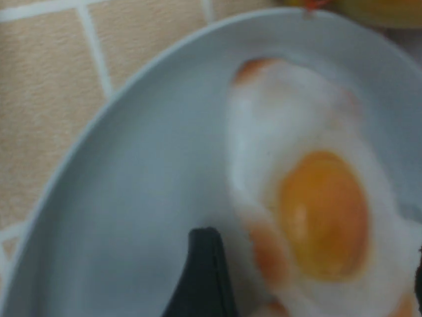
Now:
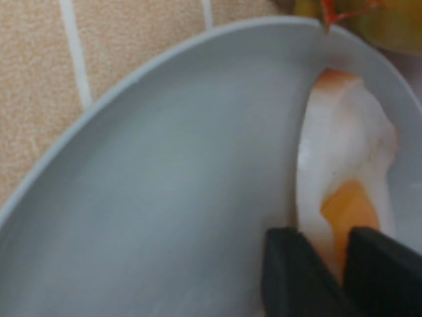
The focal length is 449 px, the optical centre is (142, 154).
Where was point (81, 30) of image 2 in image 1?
[99, 39]
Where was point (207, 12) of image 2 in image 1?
[208, 11]
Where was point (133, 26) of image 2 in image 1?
[144, 31]
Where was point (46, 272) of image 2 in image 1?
[90, 237]
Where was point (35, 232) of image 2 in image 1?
[78, 205]
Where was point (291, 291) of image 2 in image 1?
on the gripper
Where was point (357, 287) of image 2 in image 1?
on the gripper
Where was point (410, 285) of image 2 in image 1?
on the gripper
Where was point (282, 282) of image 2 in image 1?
on the gripper
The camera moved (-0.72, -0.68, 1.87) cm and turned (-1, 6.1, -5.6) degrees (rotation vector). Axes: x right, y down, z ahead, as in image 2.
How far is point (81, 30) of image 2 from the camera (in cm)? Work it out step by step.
In image 1: (99, 39)
Lens distortion: small
Without the rotation = (99, 39) rotated by (1, -6.1, 5.6) degrees = (62, 23)
Disparity in x = 62 - 81 = -19 px
Pixels from centre = 62 - 142 = -80 px
Depth = (focal length · move right - pixels from centre · move ahead) / disparity = (449 · (-0.72) - (-80) · 1.87) / (-19) = (-323.28 - (-149.6)) / (-19) = -173.68 / (-19) = 9.1 cm
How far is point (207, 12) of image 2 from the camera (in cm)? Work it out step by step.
In image 1: (208, 11)
Lens distortion: small
Without the rotation = (208, 11) rotated by (1, -6.1, 5.6) degrees = (174, 9)
Disparity in x = 174 - 207 = -33 px
Pixels from centre = 174 - 142 = 32 px
Depth = (focal length · move right - pixels from centre · move ahead) / disparity = (449 · (-0.72) - 32 · 1.87) / (-33) = (-323.28 - 59.84) / (-33) = -383.12 / (-33) = 11.6 cm
